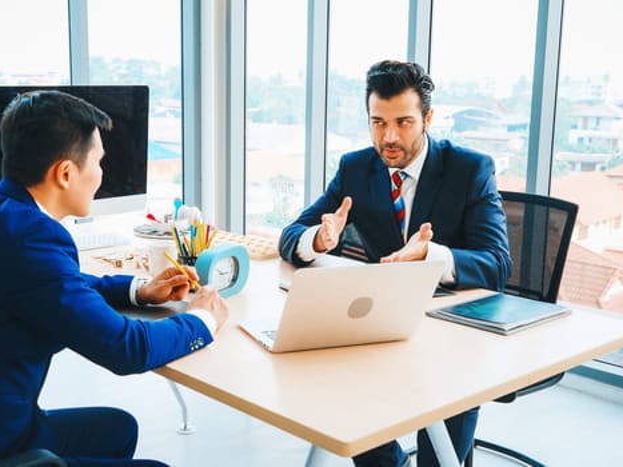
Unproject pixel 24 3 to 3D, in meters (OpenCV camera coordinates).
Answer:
(-1.30, -1.05, 3.68)

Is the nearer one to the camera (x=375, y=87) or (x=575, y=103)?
(x=375, y=87)

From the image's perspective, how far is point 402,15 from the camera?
11.9ft

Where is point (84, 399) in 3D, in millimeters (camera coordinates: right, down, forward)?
(-860, 630, 3078)

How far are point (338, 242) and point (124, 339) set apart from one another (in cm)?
105

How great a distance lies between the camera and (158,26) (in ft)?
14.0

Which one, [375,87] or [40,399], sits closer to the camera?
[375,87]

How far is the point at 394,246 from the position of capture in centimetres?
236

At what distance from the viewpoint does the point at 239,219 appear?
459 centimetres

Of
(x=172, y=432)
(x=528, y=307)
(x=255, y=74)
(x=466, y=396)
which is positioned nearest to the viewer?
(x=466, y=396)

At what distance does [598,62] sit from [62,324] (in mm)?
2435

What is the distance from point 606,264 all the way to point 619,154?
1.41 ft

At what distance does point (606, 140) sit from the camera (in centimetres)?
315

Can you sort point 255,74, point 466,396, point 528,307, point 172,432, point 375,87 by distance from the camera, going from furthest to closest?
point 255,74 > point 172,432 > point 375,87 > point 528,307 > point 466,396

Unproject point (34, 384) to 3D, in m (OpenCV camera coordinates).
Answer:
(-0.50, 0.27, 1.45)

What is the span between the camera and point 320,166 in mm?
4173

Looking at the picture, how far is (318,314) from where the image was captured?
4.88 ft

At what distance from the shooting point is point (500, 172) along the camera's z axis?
346 cm

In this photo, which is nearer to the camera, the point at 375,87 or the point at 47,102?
the point at 47,102

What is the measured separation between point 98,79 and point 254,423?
2007 mm

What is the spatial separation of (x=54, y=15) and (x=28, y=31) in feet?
0.52

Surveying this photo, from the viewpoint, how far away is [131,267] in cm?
225

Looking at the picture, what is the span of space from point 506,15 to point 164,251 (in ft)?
6.30
